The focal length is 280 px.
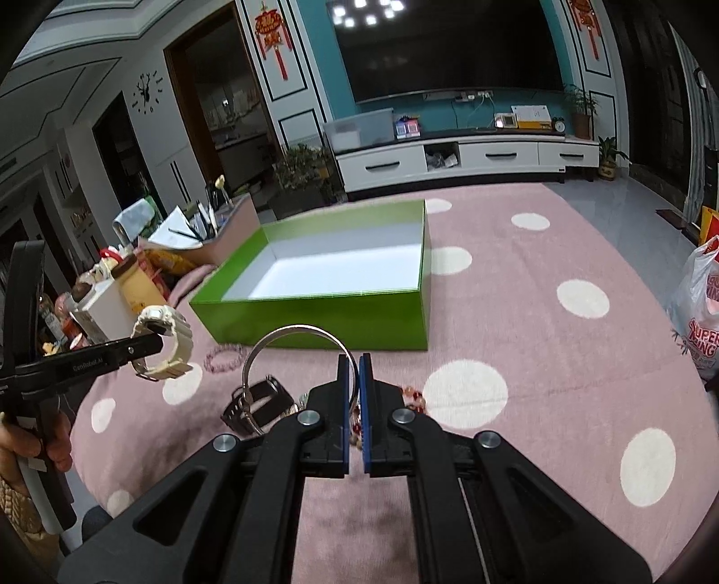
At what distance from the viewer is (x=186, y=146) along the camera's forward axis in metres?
2.08

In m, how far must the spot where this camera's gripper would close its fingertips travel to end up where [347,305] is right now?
0.11

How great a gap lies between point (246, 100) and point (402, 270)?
4280 mm

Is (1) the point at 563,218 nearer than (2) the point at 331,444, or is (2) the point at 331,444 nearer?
(2) the point at 331,444

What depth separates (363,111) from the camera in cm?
178.7

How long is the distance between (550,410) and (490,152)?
1879 millimetres

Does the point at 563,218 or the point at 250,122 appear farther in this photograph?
the point at 250,122

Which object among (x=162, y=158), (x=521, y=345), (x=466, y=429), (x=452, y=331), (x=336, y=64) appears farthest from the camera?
(x=162, y=158)

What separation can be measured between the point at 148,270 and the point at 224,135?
12.788 ft

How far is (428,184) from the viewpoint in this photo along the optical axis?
180.9 cm

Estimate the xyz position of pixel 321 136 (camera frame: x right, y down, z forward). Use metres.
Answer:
(-0.271, -1.234, 1.937)

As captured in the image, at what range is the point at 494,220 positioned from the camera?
41.9cm

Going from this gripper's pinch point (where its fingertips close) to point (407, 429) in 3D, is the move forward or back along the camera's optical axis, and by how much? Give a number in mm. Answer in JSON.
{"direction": "back", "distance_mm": 57}

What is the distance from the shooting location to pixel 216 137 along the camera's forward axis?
122.41 inches

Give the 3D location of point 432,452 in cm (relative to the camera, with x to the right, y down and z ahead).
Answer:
(2.0, 4.2, 6.2)

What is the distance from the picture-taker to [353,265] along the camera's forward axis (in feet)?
1.33

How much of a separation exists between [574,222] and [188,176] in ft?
10.02

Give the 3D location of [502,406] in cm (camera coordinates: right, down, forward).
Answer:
(11.8, 9.2, 18.5)

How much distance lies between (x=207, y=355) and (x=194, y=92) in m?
3.00

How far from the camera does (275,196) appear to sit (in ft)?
6.16

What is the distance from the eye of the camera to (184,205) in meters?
2.52

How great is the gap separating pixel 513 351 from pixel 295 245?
0.37m

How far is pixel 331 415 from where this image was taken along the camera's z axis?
84mm

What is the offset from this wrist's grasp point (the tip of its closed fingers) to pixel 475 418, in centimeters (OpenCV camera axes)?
(9.2, 6.2, 5.7)

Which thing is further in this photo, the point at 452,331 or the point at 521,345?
the point at 452,331

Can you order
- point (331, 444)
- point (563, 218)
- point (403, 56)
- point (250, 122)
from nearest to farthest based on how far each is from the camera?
point (331, 444) < point (563, 218) < point (403, 56) < point (250, 122)

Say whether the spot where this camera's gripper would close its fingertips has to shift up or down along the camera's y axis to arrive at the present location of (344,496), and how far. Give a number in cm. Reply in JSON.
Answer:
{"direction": "down", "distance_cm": 11.3}
